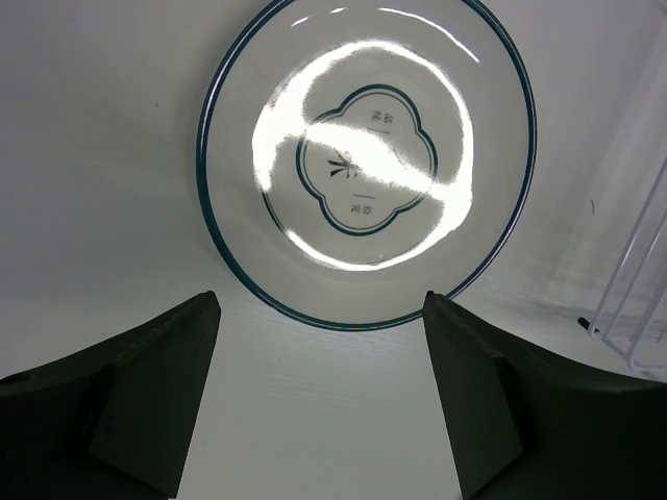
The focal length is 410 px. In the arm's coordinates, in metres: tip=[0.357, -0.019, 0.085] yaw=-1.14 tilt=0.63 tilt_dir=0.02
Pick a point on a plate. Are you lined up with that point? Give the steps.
Plate: pixel (367, 140)
Spot straight below the gripper: (284, 245)
Gap right in the picture: about 0.045 m
Gap up in the picture: about 0.054 m
Picture right, in the arm's axes = (cos(yaw), sin(yaw)) = (cos(-1.14), sin(-1.14)) = (0.418, -0.909)
Picture up, in the arm's axes = (-sin(yaw), cos(yaw)) = (0.909, 0.418)
Move = gap right * picture right + gap up * picture up = 0.045 * (0.418, -0.909) + 0.054 * (0.909, 0.418) = (0.068, -0.018) m
New position = tip + move = (0.357, -0.019) + (0.068, -0.018) = (0.425, -0.037) m
Distance to move = sqrt(0.068^2 + (-0.018)^2) = 0.070 m
Lined up (within 0.02 m)? 0.070 >= 0.02, so no
